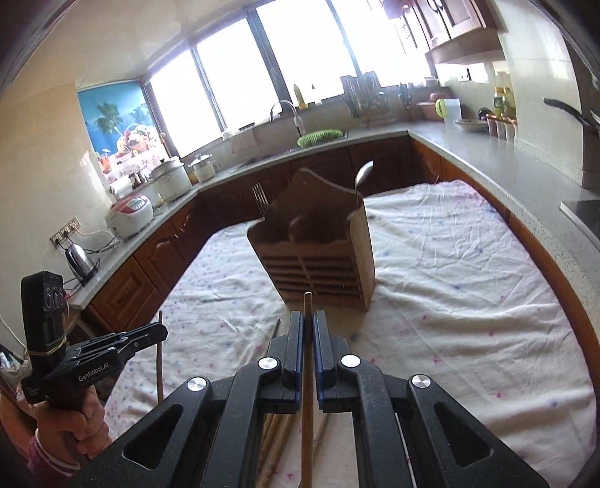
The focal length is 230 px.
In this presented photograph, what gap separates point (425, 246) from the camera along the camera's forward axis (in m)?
0.359

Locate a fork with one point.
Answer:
(260, 199)

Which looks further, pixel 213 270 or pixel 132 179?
pixel 132 179

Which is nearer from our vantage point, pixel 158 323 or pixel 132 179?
pixel 158 323

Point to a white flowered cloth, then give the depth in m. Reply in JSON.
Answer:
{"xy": [469, 281], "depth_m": 0.270}

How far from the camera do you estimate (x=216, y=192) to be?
1449mm

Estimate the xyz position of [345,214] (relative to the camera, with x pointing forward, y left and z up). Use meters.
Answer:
(0.284, -0.051, 0.054)

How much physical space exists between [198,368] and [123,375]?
0.222m

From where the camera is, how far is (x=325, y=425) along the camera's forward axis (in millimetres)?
194

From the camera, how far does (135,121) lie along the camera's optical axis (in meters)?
1.475

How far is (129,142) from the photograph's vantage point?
4.767ft

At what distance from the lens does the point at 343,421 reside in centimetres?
19.2

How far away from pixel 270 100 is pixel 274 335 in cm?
197.9

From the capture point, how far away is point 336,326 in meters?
0.299

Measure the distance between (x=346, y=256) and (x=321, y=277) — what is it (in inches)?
2.15

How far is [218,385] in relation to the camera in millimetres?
67

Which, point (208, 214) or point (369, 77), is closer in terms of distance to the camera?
point (369, 77)

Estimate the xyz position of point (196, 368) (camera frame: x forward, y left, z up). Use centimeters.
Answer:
(30.3, 16.8, -17.2)

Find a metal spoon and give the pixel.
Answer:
[363, 174]

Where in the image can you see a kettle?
[80,261]

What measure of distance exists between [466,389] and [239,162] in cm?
199.4

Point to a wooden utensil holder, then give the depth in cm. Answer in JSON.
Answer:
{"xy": [318, 259], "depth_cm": 27.7}
